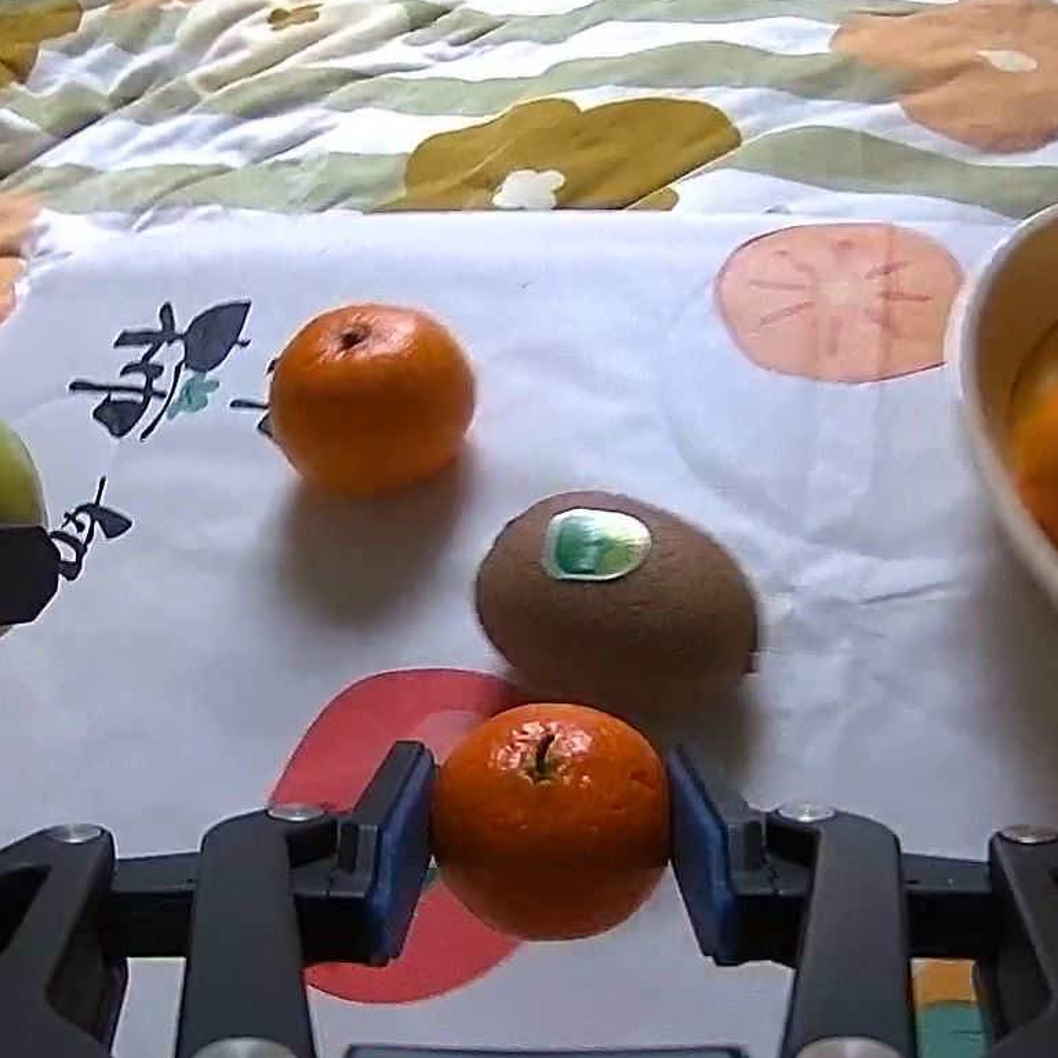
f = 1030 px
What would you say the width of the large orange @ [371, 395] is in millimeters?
Approx. 55 millimetres

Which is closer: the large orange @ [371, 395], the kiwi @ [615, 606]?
The kiwi

